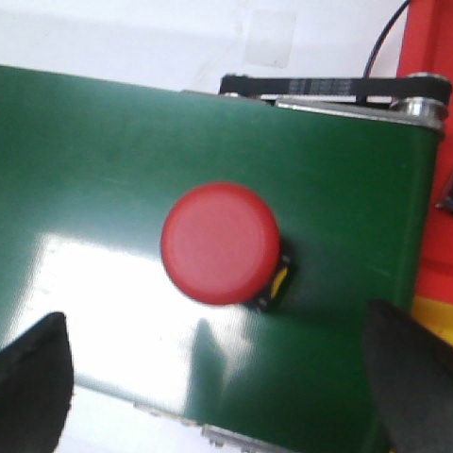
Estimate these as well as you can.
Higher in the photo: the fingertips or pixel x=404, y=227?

pixel x=404, y=227

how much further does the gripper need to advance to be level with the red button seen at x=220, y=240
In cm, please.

2.3 cm

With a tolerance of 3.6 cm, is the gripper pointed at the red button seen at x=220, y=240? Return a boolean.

true

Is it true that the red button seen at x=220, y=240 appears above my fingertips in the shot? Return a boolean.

true

